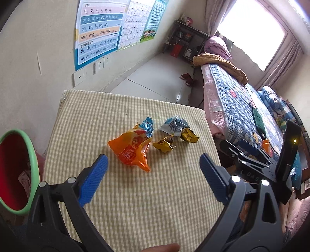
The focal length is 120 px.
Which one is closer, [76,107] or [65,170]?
[65,170]

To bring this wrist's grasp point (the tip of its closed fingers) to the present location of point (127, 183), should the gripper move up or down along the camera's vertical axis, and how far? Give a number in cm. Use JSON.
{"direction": "down", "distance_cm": 10.9}

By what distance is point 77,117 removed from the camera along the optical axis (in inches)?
11.59

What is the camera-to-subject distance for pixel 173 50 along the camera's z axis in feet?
6.606

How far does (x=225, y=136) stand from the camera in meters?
0.437

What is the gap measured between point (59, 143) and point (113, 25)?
69.3 cm

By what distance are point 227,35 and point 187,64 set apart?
1.178m

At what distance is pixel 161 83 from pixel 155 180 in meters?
1.246

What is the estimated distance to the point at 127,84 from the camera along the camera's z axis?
3.801 ft

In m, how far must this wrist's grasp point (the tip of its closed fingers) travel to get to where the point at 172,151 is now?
0.220

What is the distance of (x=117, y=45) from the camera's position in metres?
0.706

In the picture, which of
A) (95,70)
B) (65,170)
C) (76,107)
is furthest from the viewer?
(95,70)

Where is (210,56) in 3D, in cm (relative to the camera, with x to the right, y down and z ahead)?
(68.4, -78.3, 116.4)

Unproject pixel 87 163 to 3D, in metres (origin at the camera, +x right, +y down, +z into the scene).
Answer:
(-0.157, 0.101, 0.238)

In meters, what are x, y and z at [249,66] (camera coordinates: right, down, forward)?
(2.202, -1.261, 1.863)

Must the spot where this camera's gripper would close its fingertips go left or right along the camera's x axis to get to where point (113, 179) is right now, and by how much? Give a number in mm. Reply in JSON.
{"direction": "left", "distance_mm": 94}

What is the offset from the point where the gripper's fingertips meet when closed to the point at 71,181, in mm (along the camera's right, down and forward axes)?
(-59, 9, -69)

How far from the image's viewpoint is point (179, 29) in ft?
5.740

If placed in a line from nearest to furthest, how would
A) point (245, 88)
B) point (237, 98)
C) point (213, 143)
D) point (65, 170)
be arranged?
point (65, 170)
point (213, 143)
point (237, 98)
point (245, 88)

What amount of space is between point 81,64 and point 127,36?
1.532 ft

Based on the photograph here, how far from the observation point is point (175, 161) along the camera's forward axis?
12.54 inches

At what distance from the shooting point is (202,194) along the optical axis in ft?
0.905

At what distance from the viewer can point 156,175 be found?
27.9 centimetres

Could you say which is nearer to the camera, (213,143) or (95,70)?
(213,143)

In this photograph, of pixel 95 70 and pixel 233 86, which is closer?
pixel 95 70

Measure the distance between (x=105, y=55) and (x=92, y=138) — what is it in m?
0.626

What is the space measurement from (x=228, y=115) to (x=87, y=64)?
785 mm
